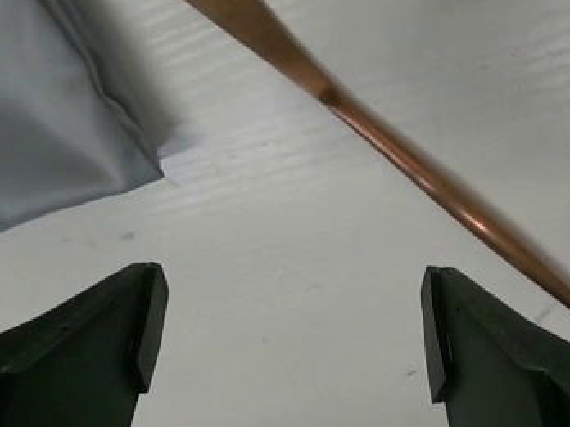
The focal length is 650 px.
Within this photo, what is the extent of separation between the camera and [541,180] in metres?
0.21

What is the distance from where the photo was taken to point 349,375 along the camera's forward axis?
285mm

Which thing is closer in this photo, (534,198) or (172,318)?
(534,198)

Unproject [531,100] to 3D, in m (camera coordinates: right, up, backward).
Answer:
(0.078, 0.036, -0.199)

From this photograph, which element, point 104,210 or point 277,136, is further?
point 104,210

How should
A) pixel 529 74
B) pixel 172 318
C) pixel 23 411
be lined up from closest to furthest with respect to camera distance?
1. pixel 23 411
2. pixel 529 74
3. pixel 172 318

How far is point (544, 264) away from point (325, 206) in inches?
3.33

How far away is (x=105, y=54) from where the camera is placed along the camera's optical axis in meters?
0.21

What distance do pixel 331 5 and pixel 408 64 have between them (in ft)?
0.10

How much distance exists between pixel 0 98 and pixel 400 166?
0.449ft

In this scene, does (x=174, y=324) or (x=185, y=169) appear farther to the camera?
(x=174, y=324)

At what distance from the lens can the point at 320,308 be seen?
26.3 cm

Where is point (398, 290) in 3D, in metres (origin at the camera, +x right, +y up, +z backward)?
(0.045, -0.030, -0.252)

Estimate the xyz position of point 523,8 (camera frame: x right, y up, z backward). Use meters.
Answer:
(0.070, 0.060, -0.183)

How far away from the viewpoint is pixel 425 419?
0.29m

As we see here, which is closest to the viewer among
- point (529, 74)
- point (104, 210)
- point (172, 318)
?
point (529, 74)

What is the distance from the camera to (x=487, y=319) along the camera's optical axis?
107 mm

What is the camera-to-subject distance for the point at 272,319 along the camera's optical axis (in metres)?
0.27

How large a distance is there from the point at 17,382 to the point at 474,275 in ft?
0.62

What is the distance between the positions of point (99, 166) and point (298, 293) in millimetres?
95

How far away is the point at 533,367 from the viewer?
0.280 ft

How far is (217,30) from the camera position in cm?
20.1

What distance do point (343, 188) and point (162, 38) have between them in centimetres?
7.9
